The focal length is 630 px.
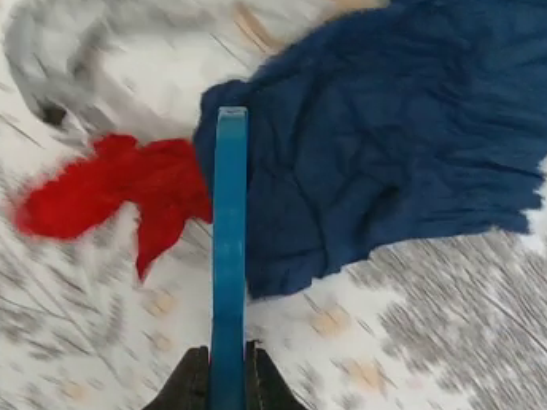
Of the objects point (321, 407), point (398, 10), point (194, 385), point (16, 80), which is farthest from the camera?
point (321, 407)

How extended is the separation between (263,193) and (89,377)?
126 mm

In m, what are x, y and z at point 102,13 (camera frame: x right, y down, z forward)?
(-0.060, -0.066, 0.222)

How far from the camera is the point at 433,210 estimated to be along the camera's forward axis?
0.22m

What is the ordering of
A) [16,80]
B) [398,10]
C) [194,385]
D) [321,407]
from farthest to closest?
[321,407], [16,80], [398,10], [194,385]

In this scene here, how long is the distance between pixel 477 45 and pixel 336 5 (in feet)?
0.15

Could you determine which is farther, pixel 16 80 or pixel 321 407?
pixel 321 407

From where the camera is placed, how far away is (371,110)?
21.1 centimetres

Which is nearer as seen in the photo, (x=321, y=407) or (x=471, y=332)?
(x=471, y=332)

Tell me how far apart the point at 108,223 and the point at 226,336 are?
5.53 inches

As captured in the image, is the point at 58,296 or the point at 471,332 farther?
the point at 58,296

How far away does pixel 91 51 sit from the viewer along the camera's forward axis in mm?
227

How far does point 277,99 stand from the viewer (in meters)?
0.21

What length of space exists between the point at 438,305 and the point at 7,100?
0.593 ft

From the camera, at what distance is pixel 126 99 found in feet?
0.76

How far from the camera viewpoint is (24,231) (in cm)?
25.4

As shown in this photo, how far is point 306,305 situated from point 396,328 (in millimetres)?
36

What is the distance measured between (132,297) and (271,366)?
0.449ft

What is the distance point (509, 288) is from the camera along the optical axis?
0.751 feet

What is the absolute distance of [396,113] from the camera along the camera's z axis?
0.21 metres

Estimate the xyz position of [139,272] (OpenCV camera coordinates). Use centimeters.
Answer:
(-5.4, 2.7, 24.9)

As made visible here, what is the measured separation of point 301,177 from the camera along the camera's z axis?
216mm

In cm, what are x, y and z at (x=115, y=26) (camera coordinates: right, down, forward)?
(-5.5, -6.2, 22.3)
